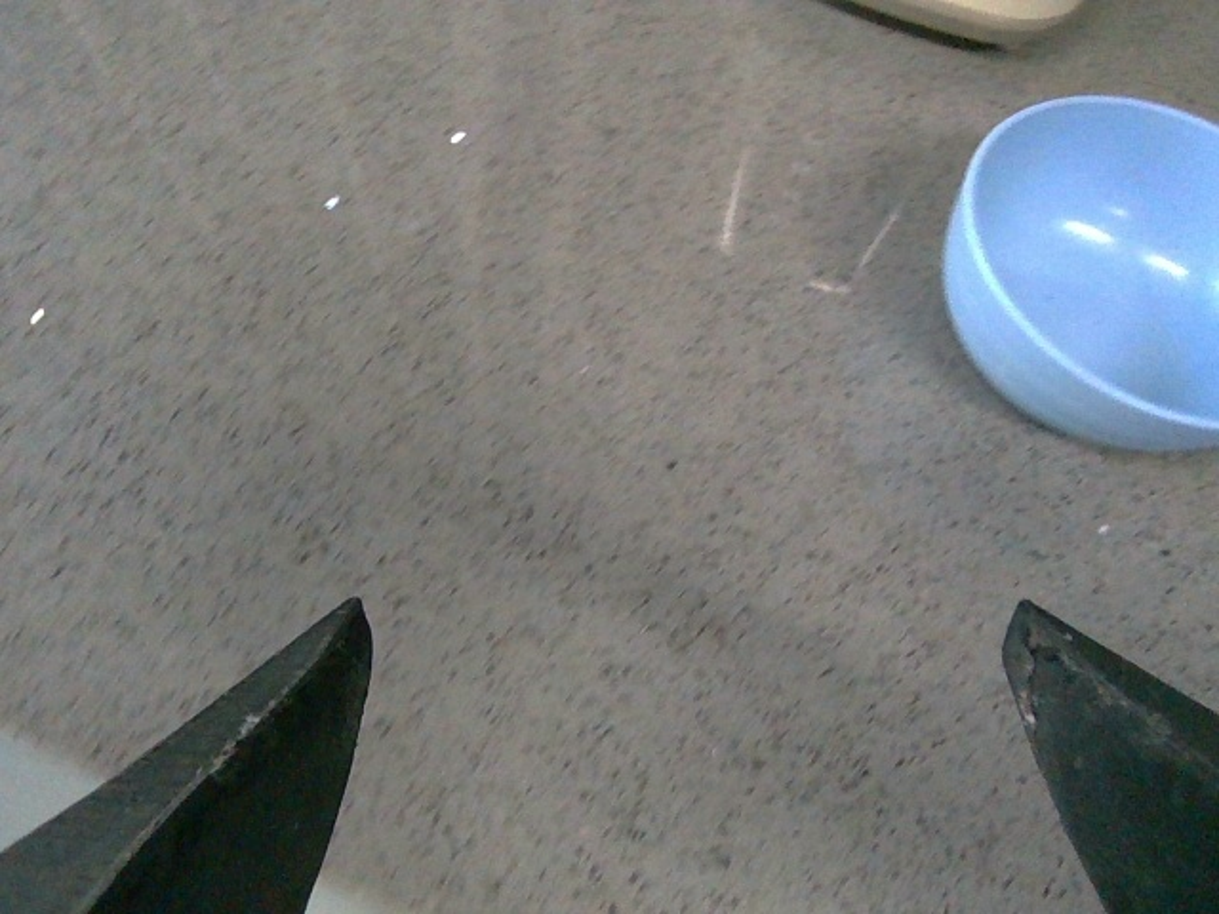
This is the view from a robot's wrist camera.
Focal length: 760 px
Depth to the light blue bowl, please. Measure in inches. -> 12.0 inches.
